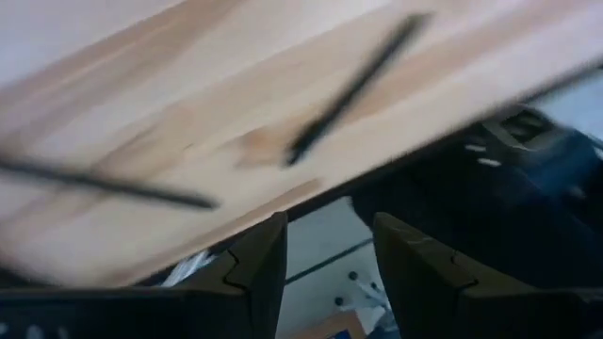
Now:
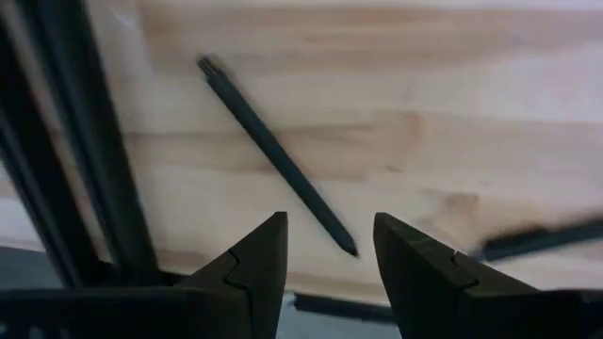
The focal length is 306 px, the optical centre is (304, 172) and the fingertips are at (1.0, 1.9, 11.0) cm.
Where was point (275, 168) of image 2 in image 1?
[110, 190]
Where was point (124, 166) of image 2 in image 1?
out of view
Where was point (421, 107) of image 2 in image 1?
[180, 96]
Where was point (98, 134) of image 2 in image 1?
out of view
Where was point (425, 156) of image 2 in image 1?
[206, 125]
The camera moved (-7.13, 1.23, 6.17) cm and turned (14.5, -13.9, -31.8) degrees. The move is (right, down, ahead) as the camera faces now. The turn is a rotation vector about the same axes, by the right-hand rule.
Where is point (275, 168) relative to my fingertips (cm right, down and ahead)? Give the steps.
Match in image 1: (110, 190)
Lens distortion: small
With the camera's turn undone = (110, 190) rotated by (-14.5, 13.9, 31.8) degrees = (195, 183)
Disparity in x = 195 - 275 = -80 px
Pixels from centre = 195 - 304 = -109 px
Depth = (focal length * move right - pixels from centre * move ahead) / disparity = (306 * (-7.13) - (-109) * 6.17) / (-80) = (-2181.78 - (-672.53)) / (-80) = -1509.25 / (-80) = 18.9 cm
Right of the camera = (x - centre x) * depth / focal length = (275 - 304) * 18.9 / 306 = -1.8 cm
Down from the camera = (y - centre y) * depth / focal length = (168 - 172) * 18.9 / 306 = -0.2 cm
From the fingertips = (right, down, depth) - fingertips = (-1.8, -0.2, 18.9) - (1.0, 1.9, 11.0) = (-2.8, -2.1, 7.9) cm
Would the fingertips close on that exact spot? no
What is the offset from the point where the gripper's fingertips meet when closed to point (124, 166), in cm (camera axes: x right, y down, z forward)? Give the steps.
Match in image 1: out of view, so can't triangulate
Depth by eye ≈ 20.5 cm
Right of the camera = (x - centre x) * depth / focal length = (124 - 304) * 20.5 / 306 = -12.1 cm
Down from the camera = (y - centre y) * depth / focal length = (166 - 172) * 20.5 / 306 = -0.4 cm
From the fingertips = (right, down, depth) - fingertips = (-12.1, -0.4, 20.5) - (1.0, 1.9, 11.0) = (-13.1, -2.3, 9.5) cm
Would the fingertips close on that exact spot? no
